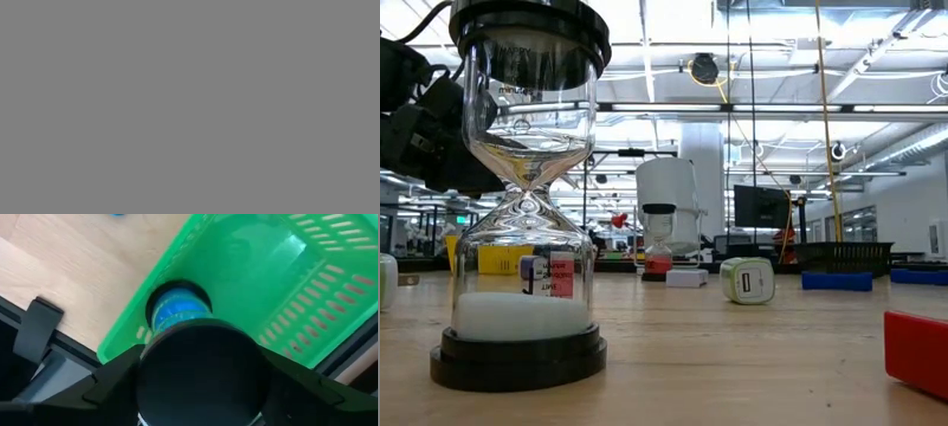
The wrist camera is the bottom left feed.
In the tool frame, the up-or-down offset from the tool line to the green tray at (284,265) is 2.3 cm up.
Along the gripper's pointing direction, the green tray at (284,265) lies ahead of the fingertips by 9.2 cm.
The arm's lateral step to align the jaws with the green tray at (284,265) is 7.6 cm right.
